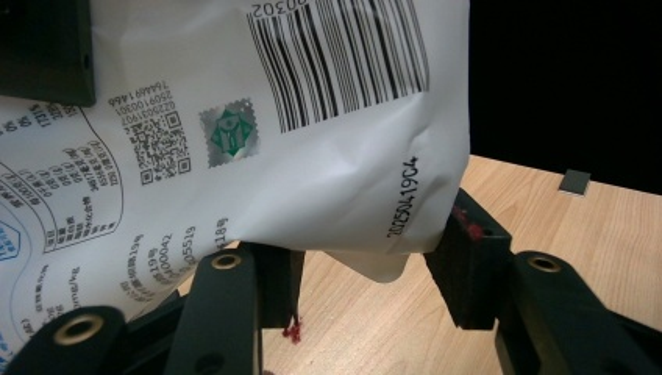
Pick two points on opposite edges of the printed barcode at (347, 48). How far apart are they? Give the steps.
Actual size ≈ 2.8 cm
Edge pixels: (265, 73), (419, 27)
Size in the image = √((419 − 265)² + (73 − 27)²) = 161 px
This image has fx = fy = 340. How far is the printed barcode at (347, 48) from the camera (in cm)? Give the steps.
Distance from the camera = focal length × actual size / size in the image = 340 × 2.8 / 161 = 5.9 cm
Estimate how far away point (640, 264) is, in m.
0.236
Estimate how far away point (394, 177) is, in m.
0.063
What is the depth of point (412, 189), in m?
0.065
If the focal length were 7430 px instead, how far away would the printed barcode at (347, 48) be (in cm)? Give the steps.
Distance from the camera = focal length × actual size / size in the image = 7430 × 2.8 / 161 = 129.2 cm
